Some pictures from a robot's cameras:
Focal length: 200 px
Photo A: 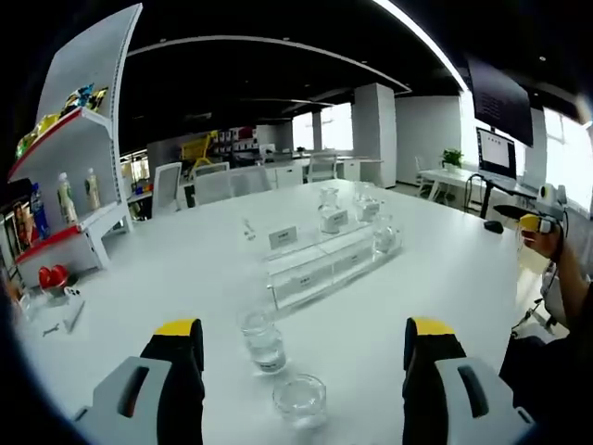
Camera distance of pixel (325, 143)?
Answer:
Roughly 5.789 metres
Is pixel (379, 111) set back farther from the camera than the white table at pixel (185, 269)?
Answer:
Yes
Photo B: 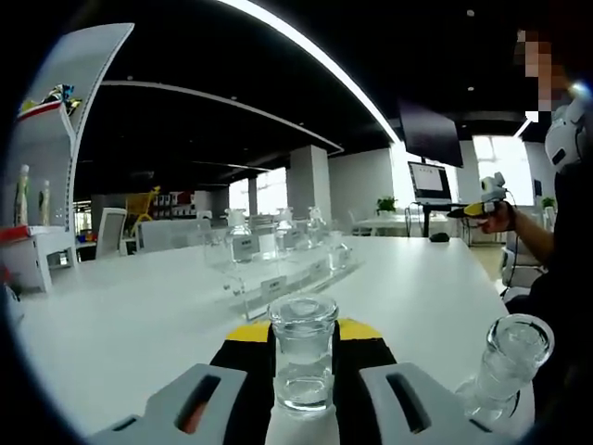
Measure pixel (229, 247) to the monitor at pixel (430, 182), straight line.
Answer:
Roughly 1.162 metres
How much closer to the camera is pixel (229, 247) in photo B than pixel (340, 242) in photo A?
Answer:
0.103 metres
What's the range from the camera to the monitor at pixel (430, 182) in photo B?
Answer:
Roughly 0.981 metres
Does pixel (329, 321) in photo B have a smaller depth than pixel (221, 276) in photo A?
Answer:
Yes
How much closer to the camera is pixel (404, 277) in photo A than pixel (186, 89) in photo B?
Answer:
1.511 metres
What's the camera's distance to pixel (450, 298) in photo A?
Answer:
Roughly 0.265 metres
